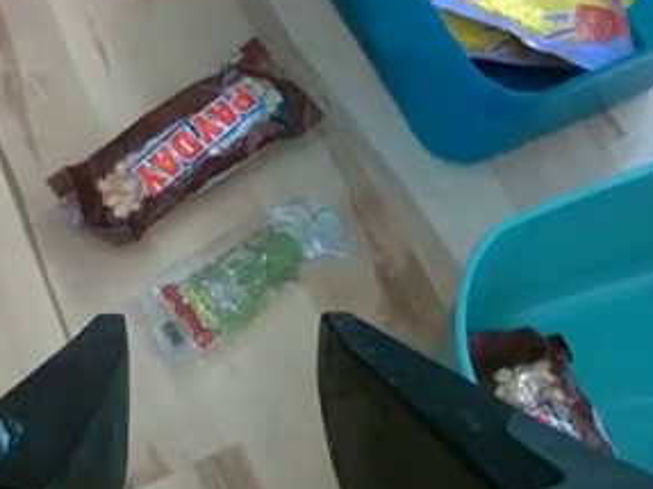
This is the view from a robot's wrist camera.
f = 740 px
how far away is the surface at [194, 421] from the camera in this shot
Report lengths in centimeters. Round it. around 26 centimeters
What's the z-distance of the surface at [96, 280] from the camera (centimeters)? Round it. around 27 centimeters
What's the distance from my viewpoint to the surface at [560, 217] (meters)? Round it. around 0.22 meters
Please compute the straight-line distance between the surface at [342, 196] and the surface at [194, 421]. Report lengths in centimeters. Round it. around 10 centimeters
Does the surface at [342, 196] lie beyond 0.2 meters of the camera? yes
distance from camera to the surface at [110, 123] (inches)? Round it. around 11 inches
